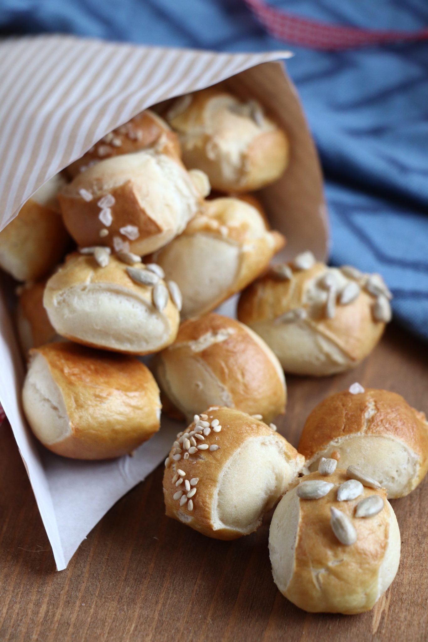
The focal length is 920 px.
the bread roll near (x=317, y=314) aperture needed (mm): 34
